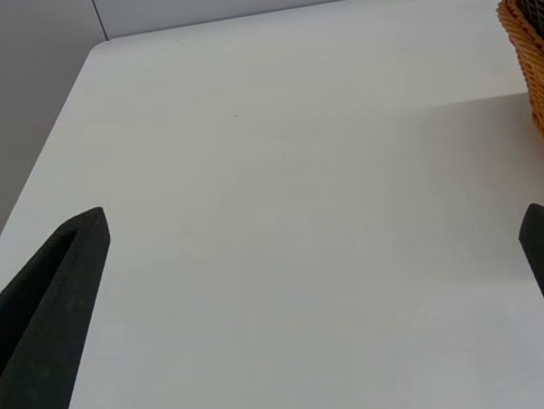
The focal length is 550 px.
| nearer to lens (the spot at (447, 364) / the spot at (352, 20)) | spot at (447, 364) |
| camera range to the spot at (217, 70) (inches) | 23.6 |
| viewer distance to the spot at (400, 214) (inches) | 15.7 |
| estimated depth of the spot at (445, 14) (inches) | 24.7 |
